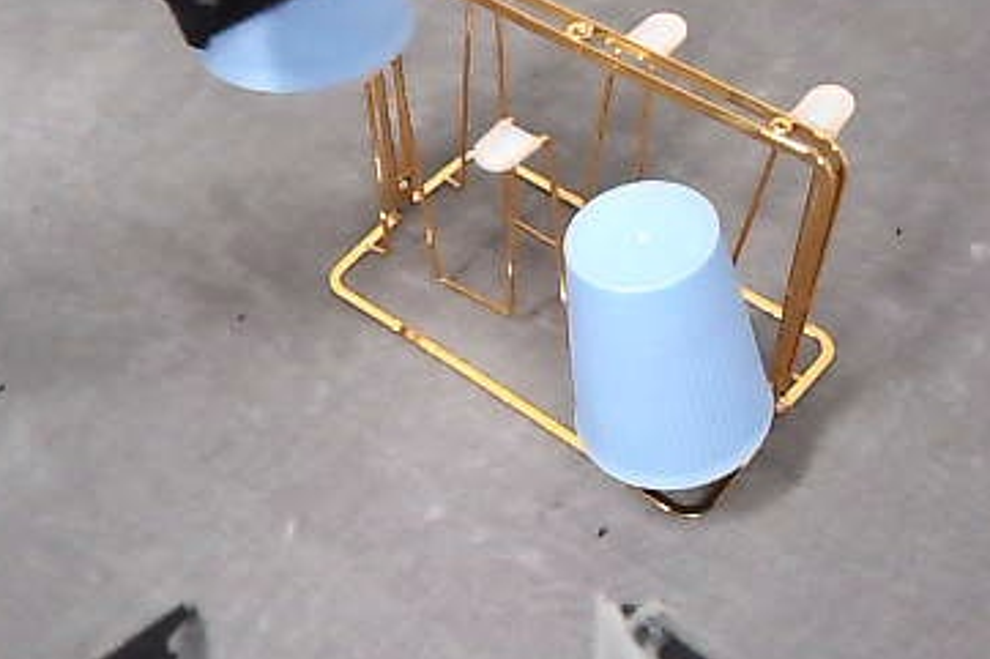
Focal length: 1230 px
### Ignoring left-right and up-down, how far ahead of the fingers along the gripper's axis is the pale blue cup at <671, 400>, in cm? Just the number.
31.7

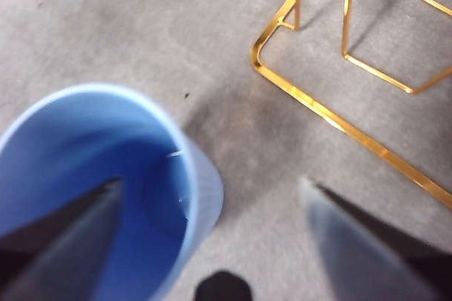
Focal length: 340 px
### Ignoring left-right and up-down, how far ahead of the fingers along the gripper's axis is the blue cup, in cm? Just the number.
2.1

